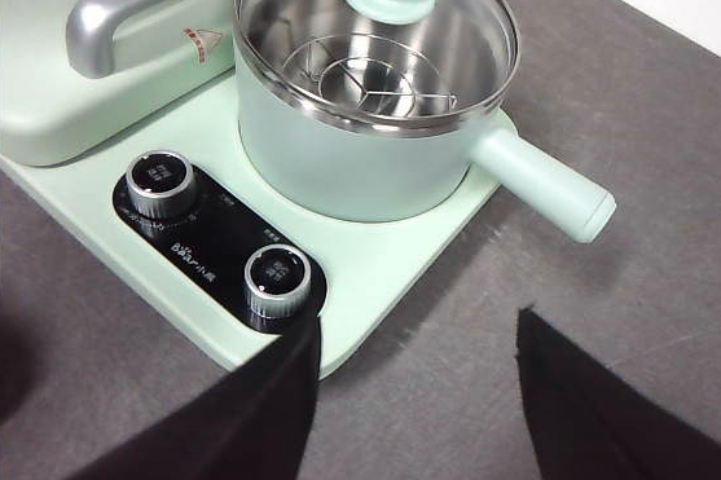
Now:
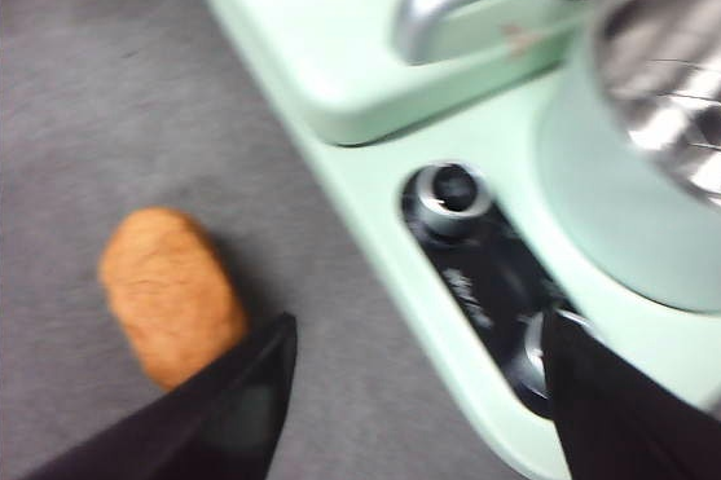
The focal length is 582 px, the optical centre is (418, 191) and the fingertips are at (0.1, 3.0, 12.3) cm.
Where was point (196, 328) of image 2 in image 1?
out of view
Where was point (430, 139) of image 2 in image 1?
[138, 140]
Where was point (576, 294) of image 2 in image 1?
[293, 234]
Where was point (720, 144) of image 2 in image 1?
[390, 90]
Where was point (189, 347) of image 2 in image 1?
out of view
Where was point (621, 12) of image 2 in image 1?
[265, 1]
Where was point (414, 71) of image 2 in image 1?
[102, 82]
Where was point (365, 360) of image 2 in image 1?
[124, 355]
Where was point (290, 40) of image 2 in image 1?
out of view
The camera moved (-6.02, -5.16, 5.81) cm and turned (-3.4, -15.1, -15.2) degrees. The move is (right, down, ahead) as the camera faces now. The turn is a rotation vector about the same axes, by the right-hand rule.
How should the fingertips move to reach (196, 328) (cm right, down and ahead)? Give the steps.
Match in image 1: out of view, so can't triangulate
Depth ~ 25.7 cm
Right of the camera = (x - centre x) * depth / focal length = (196 - 418) * 25.7 / 582 = -9.8 cm
Down from the camera = (y - centre y) * depth / focal length = (328 - 191) * 25.7 / 582 = 6.0 cm
Offset = (right, down, depth) - fingertips = (-9.8, 6.0, 25.7) - (0.1, 3.0, 12.3) = (-9.9, 3.0, 13.4) cm
Between the fingers? no
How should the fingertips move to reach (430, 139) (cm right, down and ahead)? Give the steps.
Match in image 1: (138, 140)
Lens distortion: small
With the camera's turn undone = (138, 140) rotated by (3.4, 15.1, 15.2) degrees = (331, 63)
Disparity in x = 331 - 430 = -99 px
Pixels from centre = 331 - 418 = -87 px
Depth = (focal length * move right - pixels from centre * move ahead) / disparity = (582 * (-6.02) - (-87) * 5.81) / (-99) = (-3503.64 - (-505.47)) / (-99) = -2998.17 / (-99) = 30.3 cm
Right of the camera = (x - centre x) * depth / focal length = (430 - 418) * 30.3 / 582 = 0.6 cm
Down from the camera = (y - centre y) * depth / focal length = (139 - 191) * 30.3 / 582 = -2.7 cm
Offset = (right, down, depth) - fingertips = (0.6, -2.7, 30.3) - (0.1, 3.0, 12.3) = (0.5, -5.7, 18.0) cm
Between the fingers? no
